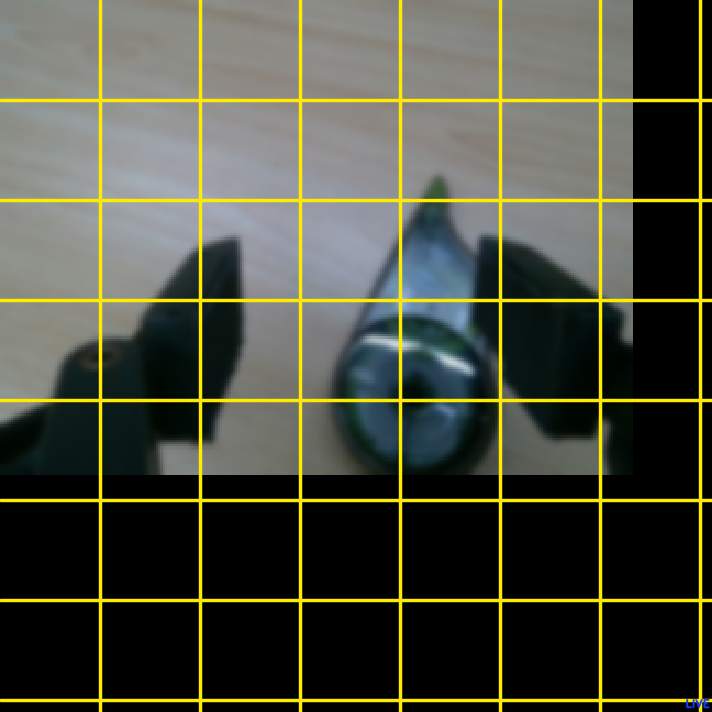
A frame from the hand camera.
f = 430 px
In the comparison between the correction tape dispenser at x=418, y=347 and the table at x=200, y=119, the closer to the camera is the correction tape dispenser.
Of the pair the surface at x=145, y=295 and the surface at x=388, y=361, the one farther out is the surface at x=145, y=295.
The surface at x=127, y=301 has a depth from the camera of 6.1 inches.
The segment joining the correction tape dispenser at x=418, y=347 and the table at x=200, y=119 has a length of 5.2 inches.
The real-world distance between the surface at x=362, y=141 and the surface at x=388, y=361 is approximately 3.7 inches.
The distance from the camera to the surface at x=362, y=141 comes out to 7.1 inches.
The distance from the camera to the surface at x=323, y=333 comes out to 5.8 inches.
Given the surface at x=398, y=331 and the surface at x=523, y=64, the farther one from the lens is the surface at x=523, y=64.
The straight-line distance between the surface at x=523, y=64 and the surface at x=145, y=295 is 7.5 inches.
